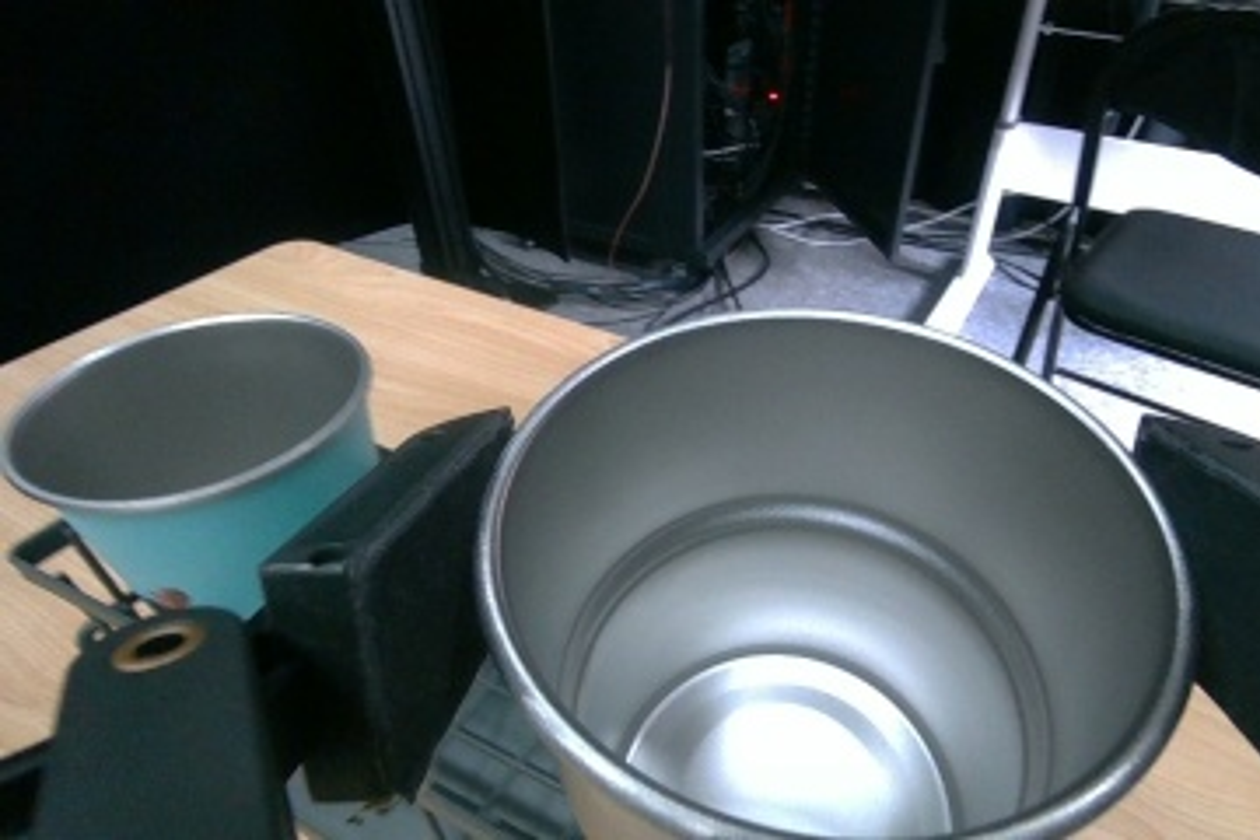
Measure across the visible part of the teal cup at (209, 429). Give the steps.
Physical span ≈ 8.5 cm
Edges: (95, 555), (309, 320)
Apparent span = √((309 - 95)² + (555 - 320)²) = 318 px
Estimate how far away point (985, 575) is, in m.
0.11
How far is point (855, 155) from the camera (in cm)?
179.5
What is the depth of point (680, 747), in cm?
12.3
